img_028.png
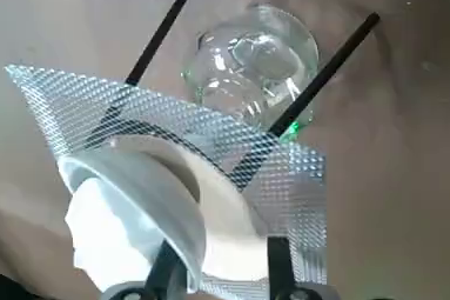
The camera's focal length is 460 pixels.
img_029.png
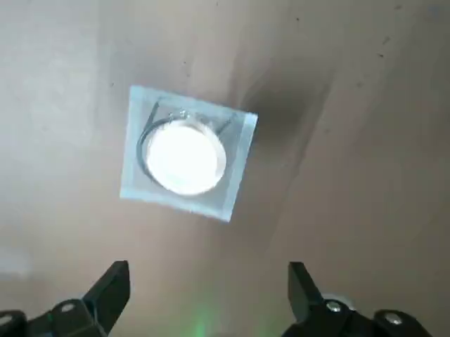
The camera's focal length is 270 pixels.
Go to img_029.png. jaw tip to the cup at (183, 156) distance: 154 mm
